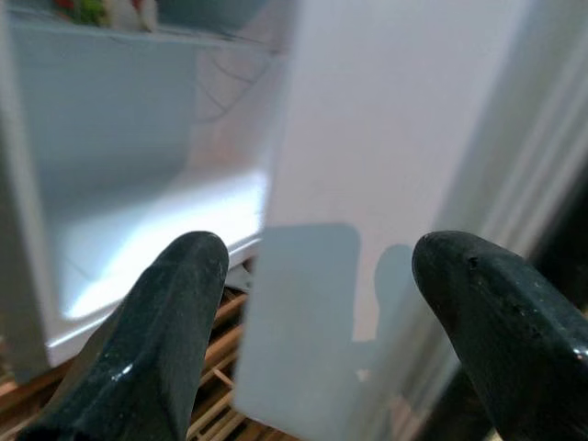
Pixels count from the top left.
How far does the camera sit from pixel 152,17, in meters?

Around 0.386 m.

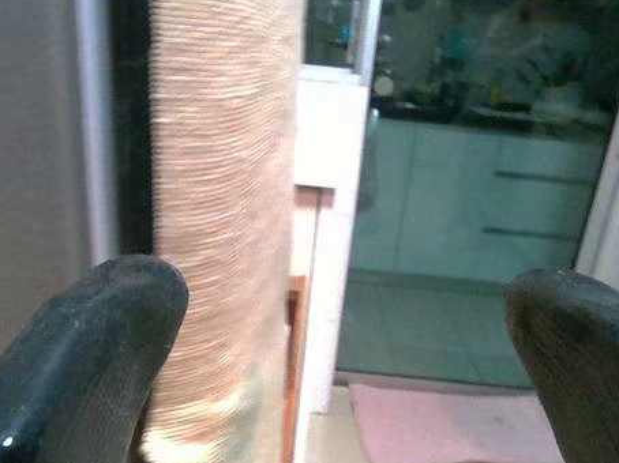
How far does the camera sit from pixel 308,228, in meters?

Around 0.736 m.

